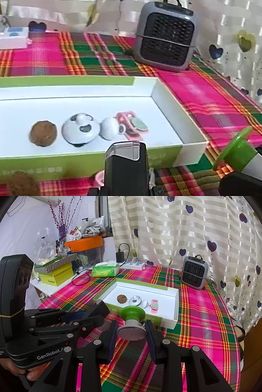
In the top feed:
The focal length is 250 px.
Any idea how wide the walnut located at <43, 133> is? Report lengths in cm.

2.8 cm

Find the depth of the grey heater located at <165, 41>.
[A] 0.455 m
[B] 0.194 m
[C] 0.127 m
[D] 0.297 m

[A] 0.455 m

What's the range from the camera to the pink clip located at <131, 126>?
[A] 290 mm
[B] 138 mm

[A] 290 mm

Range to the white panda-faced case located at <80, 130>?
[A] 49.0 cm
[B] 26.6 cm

[B] 26.6 cm

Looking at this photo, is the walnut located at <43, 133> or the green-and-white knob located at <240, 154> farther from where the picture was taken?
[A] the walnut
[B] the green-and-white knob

[A] the walnut

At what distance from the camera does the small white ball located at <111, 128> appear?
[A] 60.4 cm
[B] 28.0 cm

[B] 28.0 cm

